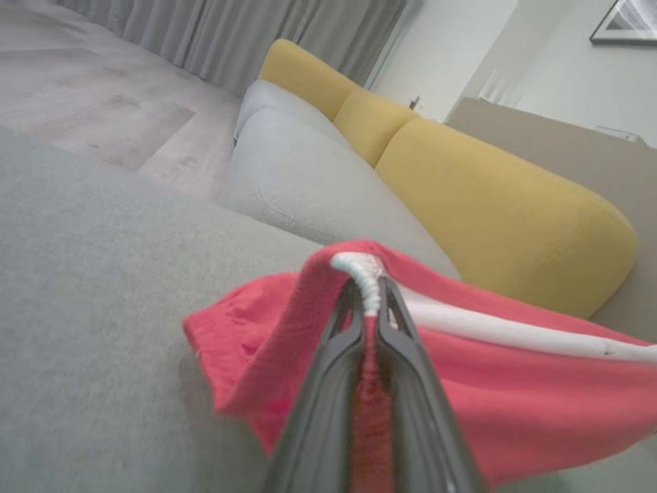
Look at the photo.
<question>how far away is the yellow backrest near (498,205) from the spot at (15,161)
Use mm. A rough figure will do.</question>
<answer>915 mm</answer>
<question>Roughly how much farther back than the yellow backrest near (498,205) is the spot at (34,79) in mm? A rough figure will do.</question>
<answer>543 mm</answer>
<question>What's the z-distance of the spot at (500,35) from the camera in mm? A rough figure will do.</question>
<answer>1683 mm</answer>
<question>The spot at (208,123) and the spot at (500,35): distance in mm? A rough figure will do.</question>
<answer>1700 mm</answer>
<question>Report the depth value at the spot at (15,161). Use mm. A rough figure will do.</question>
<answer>297 mm</answer>
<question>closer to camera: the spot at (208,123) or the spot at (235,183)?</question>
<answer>the spot at (235,183)</answer>
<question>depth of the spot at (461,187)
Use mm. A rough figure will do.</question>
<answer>1030 mm</answer>
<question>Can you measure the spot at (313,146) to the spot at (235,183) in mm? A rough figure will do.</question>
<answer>399 mm</answer>
